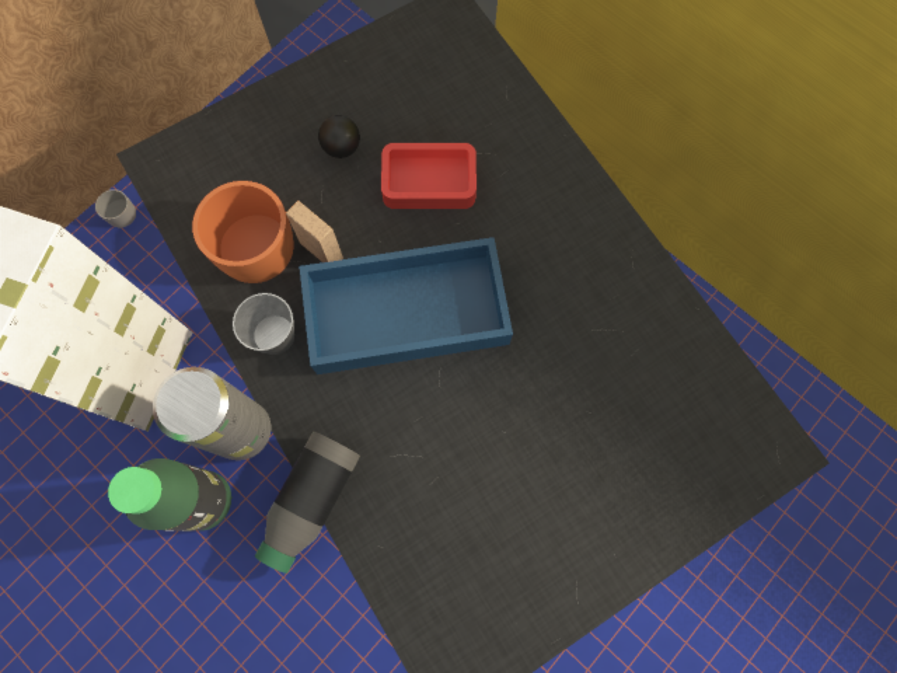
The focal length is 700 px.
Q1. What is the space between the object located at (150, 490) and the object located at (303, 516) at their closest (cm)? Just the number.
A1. 3.8

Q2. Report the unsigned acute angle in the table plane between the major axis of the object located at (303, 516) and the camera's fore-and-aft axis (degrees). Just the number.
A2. 26

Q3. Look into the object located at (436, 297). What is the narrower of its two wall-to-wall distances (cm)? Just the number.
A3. 7.9

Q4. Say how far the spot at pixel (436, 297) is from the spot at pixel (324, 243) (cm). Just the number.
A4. 11.3

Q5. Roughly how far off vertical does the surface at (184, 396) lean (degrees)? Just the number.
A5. 90

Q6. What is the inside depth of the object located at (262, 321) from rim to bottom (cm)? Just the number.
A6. 4.0

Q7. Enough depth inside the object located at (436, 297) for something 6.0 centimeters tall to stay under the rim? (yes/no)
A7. No.

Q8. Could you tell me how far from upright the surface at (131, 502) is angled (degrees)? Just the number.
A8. 90

